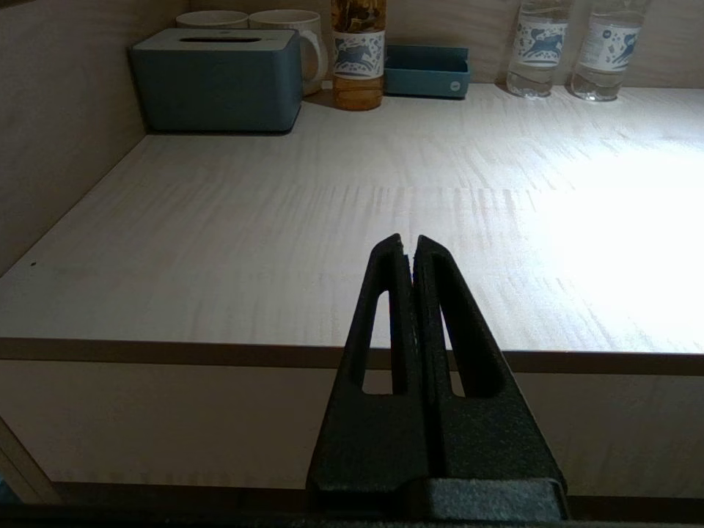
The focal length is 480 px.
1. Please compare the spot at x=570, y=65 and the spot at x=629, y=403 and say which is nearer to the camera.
the spot at x=629, y=403
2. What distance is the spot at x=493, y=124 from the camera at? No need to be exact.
58 centimeters
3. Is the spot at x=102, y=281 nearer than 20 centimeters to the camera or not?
nope
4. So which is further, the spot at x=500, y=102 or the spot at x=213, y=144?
the spot at x=500, y=102
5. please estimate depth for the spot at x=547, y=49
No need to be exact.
62 centimeters
